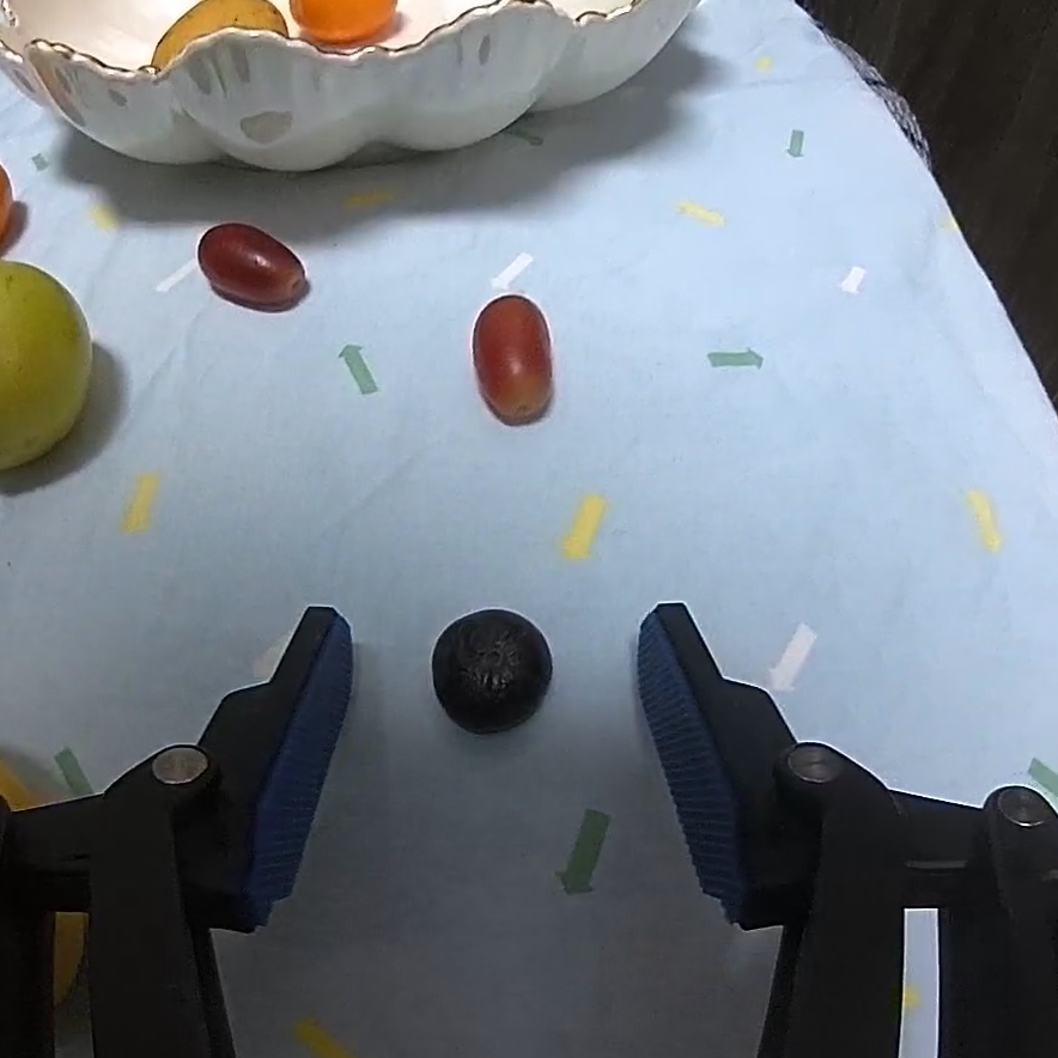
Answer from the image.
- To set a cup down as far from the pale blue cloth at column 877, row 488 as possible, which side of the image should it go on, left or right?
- left
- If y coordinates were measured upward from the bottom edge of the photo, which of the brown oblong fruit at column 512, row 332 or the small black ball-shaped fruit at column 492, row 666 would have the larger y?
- the brown oblong fruit
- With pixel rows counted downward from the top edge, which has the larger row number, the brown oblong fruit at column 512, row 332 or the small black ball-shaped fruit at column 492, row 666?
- the small black ball-shaped fruit
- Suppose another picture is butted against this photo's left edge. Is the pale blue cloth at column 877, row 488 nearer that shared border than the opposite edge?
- no
